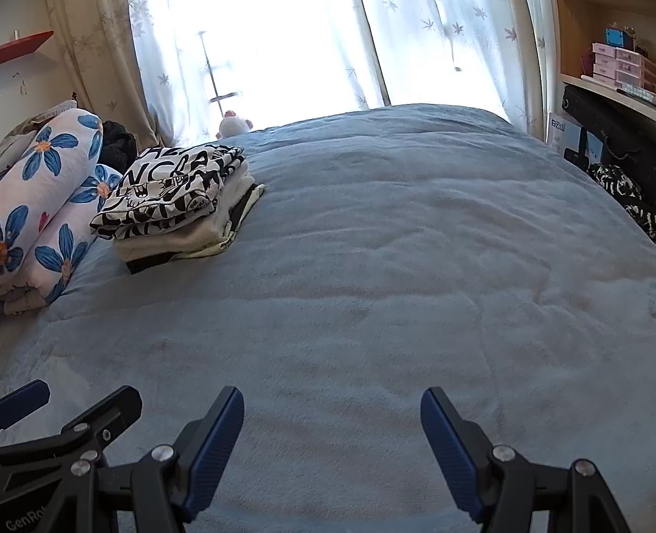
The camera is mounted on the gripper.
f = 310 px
[request] Which is farther from the spot the photo was taken from, the black-and-white printed garment at (171,190) or the point at (396,324)?
[reply] The black-and-white printed garment at (171,190).
[request] Which is farther from the spot the photo was taken from, the point at (325,375) or the point at (286,157)?
[reply] The point at (286,157).
[request] Which is farther from the spot the photo was taken from, the point at (308,410) or the point at (275,232)?
[reply] The point at (275,232).
[request] Which is farther from the spot the photo was taken from, the point at (379,495) or the point at (490,363)?
[reply] The point at (490,363).
[request] how far between the black-and-white printed garment at (171,190) and the point at (396,324)
[reply] 474 mm.
[request] How long would a straight line from the point at (275,232) to the point at (308,410) be?
[reply] 354 mm.
